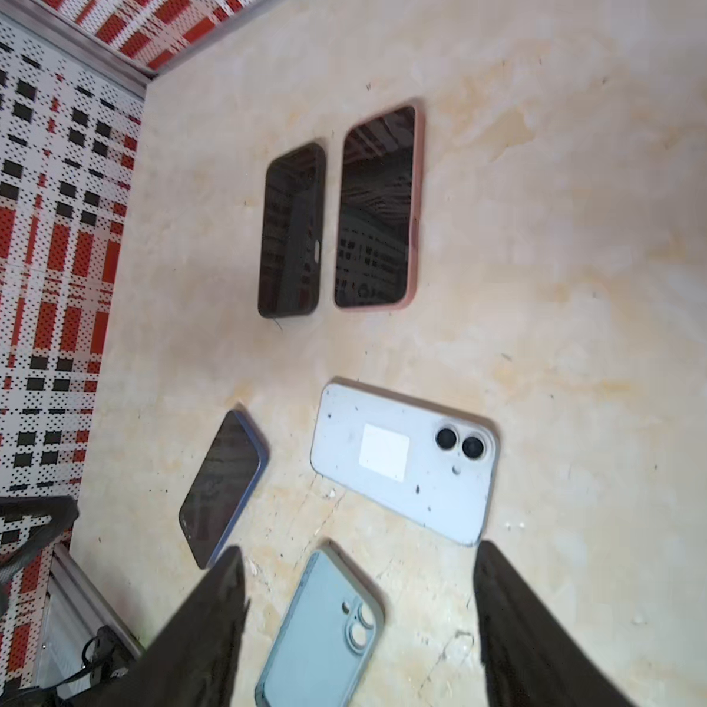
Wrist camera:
Input: whats closer to the camera the dark phone at (290,231) or the pink phone at (380,192)
Output: The pink phone
Input: Find the distance between the pink-cased phone at (412,104) and the light blue phone case at (313,668).
Output: 42.2cm
Input: Tell me the actual length of the dark phone at (290,231).
Output: 14.8cm
Input: Estimate how far from the lens the pink-cased phone at (412,104) is.
Output: 31.4cm
Input: Length of the pink phone at (380,192)?
Output: 14.9cm
